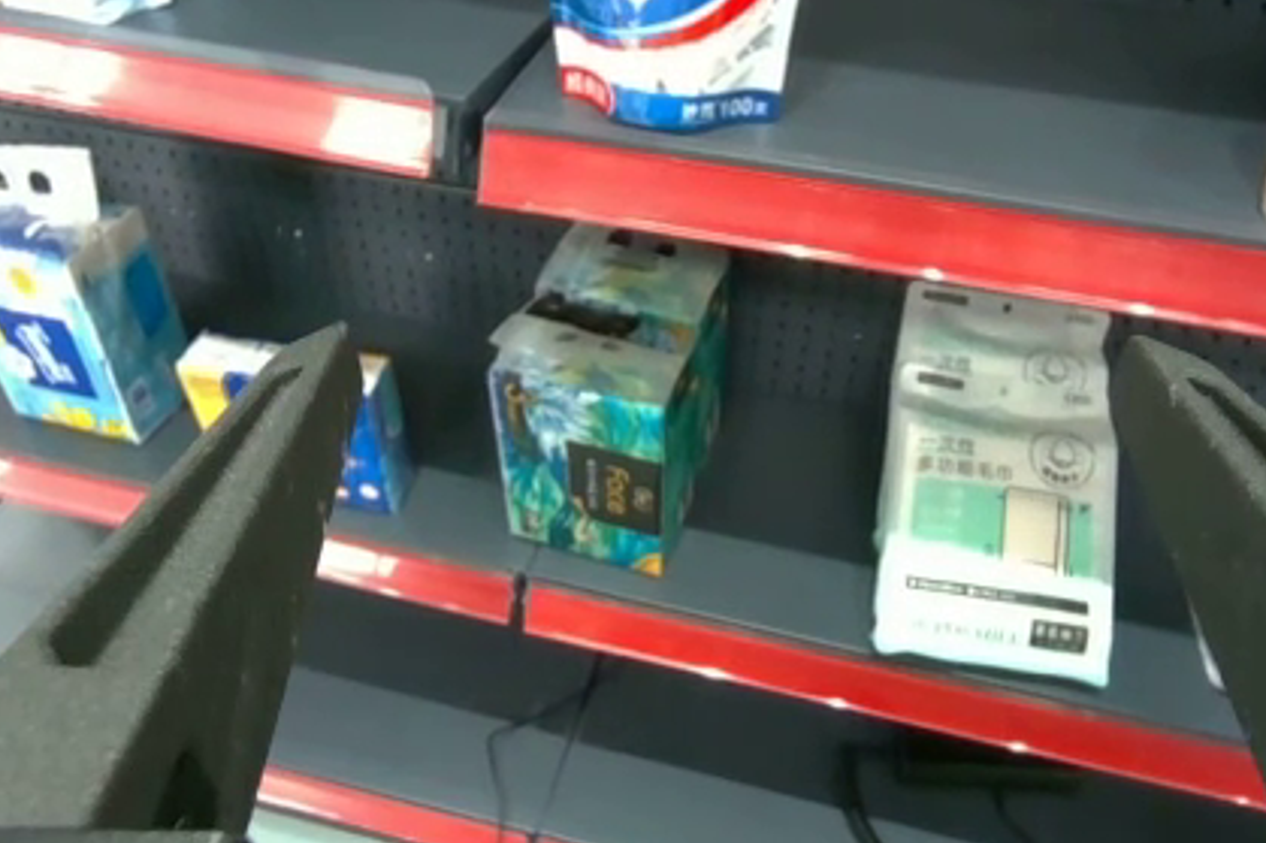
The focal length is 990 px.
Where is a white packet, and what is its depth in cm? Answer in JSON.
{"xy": [998, 484], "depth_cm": 76.1}
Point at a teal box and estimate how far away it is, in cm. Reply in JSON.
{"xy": [602, 397], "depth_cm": 67.3}
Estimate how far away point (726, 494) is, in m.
0.856
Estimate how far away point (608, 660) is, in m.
1.116
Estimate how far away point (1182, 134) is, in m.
0.551
